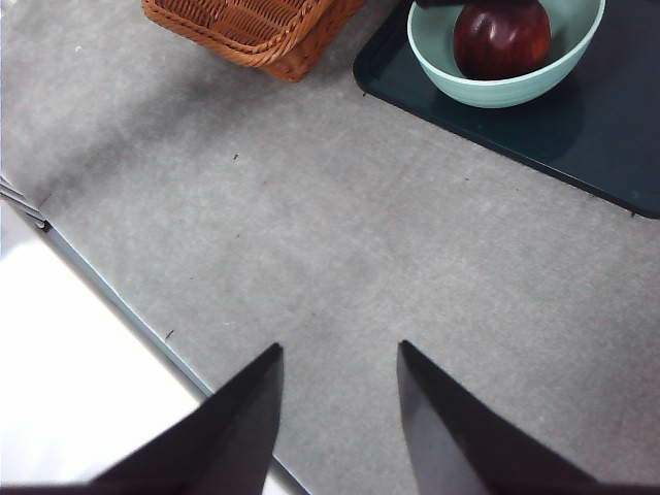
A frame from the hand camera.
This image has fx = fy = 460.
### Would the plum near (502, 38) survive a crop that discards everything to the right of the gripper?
no

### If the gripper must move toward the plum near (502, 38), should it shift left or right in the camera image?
right

